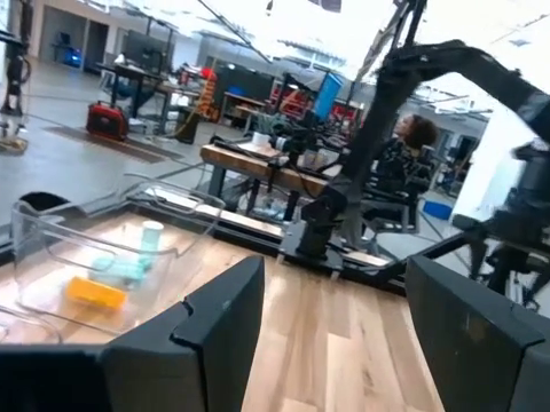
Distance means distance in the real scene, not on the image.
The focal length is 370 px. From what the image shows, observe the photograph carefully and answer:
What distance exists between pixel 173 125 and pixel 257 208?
127.25 inches

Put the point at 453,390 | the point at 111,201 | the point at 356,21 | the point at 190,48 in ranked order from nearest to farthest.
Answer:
the point at 453,390 → the point at 111,201 → the point at 356,21 → the point at 190,48

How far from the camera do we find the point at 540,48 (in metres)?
3.984

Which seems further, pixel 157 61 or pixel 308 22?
pixel 157 61

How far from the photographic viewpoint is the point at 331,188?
2.219 ft

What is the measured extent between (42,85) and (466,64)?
626.8 centimetres

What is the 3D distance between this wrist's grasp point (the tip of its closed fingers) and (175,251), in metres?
0.328

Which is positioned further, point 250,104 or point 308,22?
point 250,104

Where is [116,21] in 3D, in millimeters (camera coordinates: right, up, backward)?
(-2103, 2469, -5142)

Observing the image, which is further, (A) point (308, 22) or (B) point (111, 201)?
(A) point (308, 22)

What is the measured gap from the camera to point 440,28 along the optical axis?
4271 mm

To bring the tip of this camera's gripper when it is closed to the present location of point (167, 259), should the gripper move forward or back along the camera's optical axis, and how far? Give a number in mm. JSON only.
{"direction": "forward", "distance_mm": 296}

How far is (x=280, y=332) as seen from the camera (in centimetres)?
49.3

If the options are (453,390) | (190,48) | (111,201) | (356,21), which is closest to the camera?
(453,390)

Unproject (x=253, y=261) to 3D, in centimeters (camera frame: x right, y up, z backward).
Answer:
(-0.5, -1.5, -9.9)

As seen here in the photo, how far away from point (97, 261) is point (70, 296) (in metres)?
0.061

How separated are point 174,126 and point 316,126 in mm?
3955

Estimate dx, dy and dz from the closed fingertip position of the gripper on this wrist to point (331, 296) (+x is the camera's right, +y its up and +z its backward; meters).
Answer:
(0.078, -0.137, -0.524)

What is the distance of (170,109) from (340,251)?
16.818ft

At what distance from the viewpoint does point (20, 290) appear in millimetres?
414

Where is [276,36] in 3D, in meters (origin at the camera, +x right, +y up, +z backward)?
(0.031, 2.186, -4.788)

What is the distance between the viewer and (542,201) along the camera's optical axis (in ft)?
1.574

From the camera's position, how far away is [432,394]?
441 millimetres

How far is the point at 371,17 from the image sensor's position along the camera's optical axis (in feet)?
14.525

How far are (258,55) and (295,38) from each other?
21.03 inches

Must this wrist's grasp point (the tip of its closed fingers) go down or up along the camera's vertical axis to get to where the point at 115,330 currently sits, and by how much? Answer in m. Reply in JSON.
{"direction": "down", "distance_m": 0.115}

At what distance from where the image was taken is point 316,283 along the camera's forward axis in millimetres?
668
